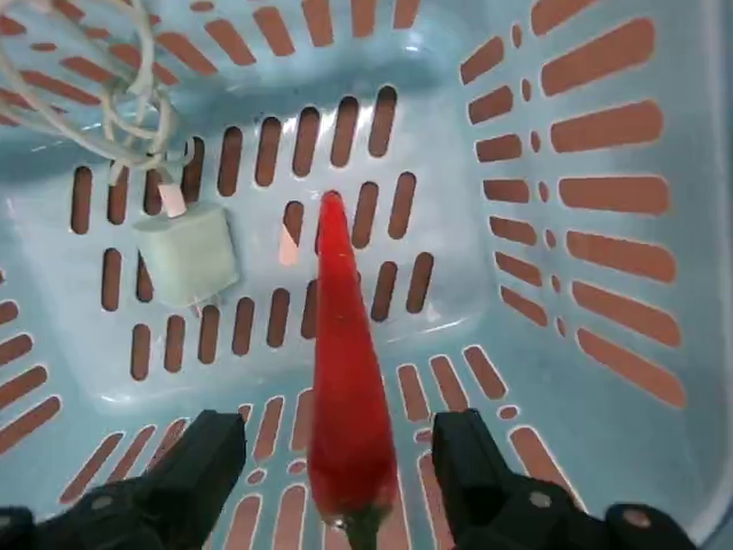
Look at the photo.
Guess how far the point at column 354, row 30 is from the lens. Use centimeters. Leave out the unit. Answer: 20.5
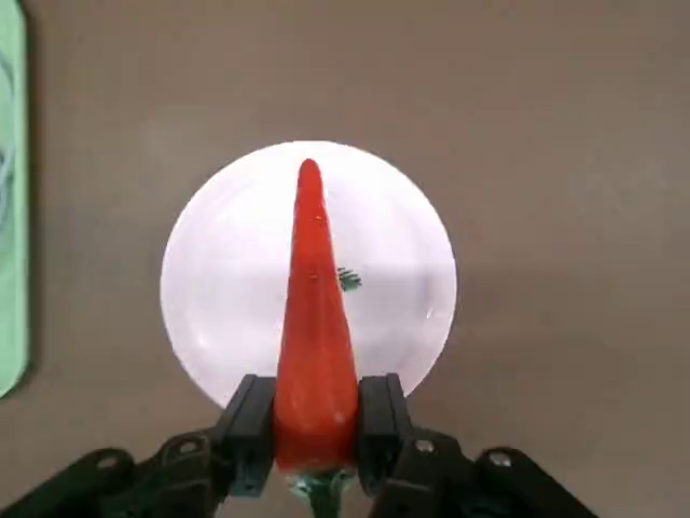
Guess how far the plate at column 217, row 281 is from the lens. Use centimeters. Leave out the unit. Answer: 26.5
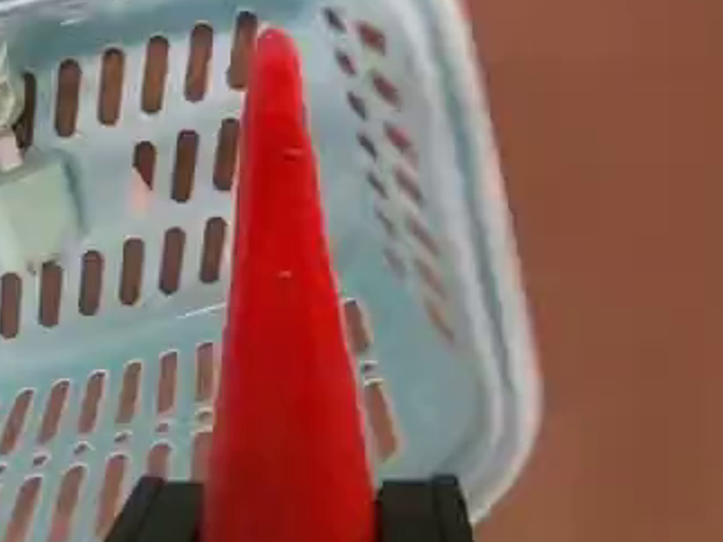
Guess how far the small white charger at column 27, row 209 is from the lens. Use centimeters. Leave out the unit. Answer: 40.3
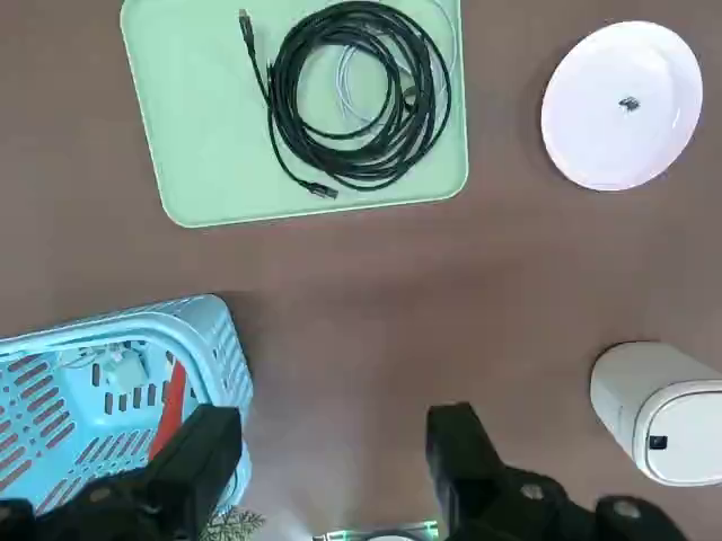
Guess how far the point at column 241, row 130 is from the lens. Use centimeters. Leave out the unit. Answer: 52.2
